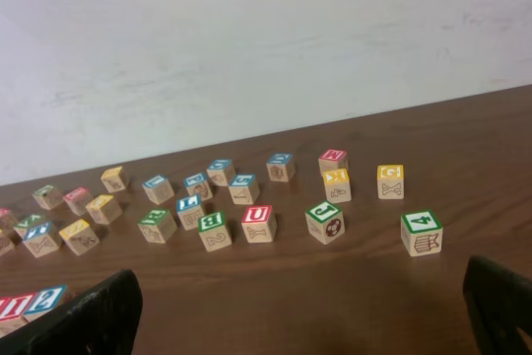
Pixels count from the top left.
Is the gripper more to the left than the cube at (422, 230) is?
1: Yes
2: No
1

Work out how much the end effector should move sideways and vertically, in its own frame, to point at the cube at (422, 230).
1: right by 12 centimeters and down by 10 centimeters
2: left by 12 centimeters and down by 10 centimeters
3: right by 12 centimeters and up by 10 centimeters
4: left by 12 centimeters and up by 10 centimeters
1

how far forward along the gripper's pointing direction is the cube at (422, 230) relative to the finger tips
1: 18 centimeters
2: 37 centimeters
1

